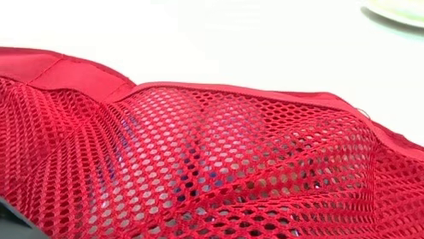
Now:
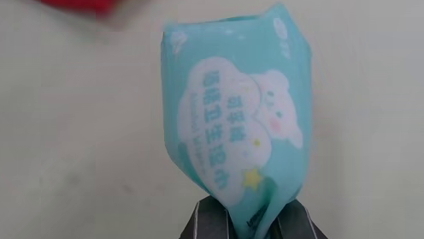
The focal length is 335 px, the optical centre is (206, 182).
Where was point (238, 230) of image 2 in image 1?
moved
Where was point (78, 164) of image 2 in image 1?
out of view
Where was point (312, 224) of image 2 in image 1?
on the gripper
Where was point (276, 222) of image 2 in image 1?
on the gripper
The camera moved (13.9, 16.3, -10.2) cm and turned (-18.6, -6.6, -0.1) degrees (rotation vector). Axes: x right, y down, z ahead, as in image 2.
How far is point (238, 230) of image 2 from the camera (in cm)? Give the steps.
Match in image 1: it moved, so can't triangulate
Estimated depth ≈ 7.3 cm
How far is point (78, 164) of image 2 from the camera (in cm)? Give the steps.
Match in image 1: out of view, so can't triangulate
Estimated depth ≈ 13.5 cm
